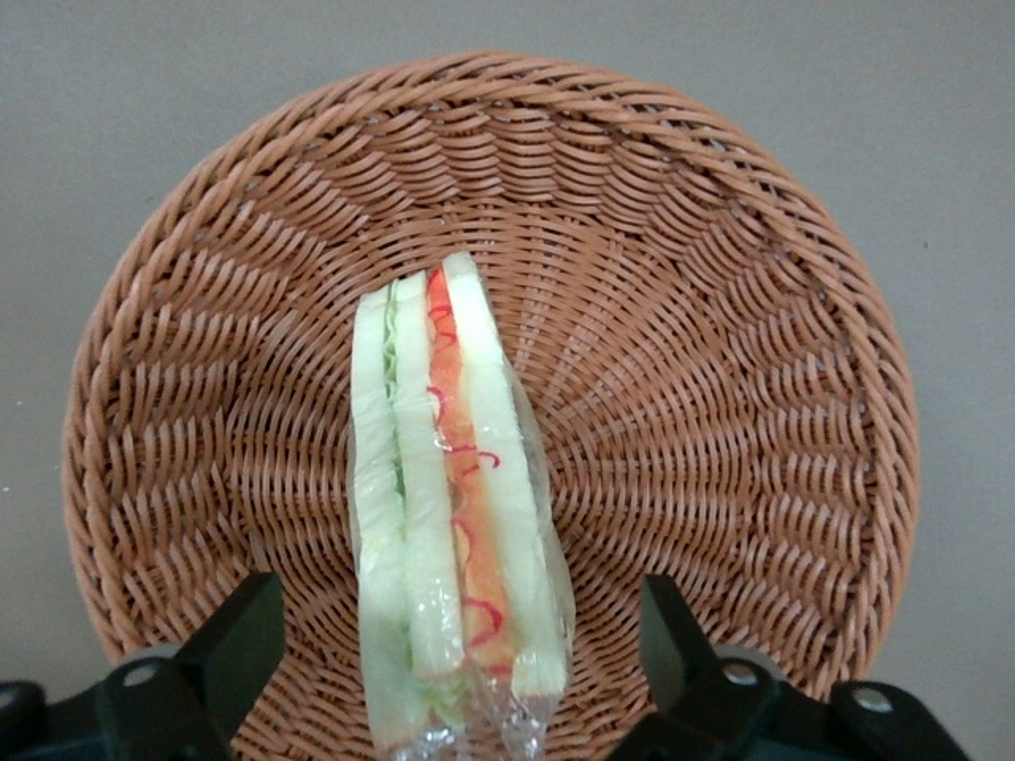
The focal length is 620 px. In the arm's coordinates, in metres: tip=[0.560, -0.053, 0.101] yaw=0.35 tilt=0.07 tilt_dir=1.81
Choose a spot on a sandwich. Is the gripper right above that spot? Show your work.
Sandwich: at (452, 522)
Where the gripper would land: (466, 585)
Error right in the image ≈ -0.003 m
Error up in the image ≈ 0.018 m
Image right, in the arm's axes = (cos(yaw), sin(yaw)) = (cos(0.35), sin(0.35)) = (0.939, 0.343)
Image up, in the arm's axes = (-sin(yaw), cos(yaw)) = (-0.343, 0.939)
Move = error right × image right + error up × image up = -0.003 × (0.939, 0.343) + 0.018 × (-0.343, 0.939) = (-0.009, 0.016) m
New position = tip + move = (0.560, -0.053) + (-0.009, 0.016) = (0.551, -0.037) m
Distance to move = √((-0.009)² + 0.016²) = 0.018 m
Lined up (within 0.02 m)? 0.018 < 0.02, so yes
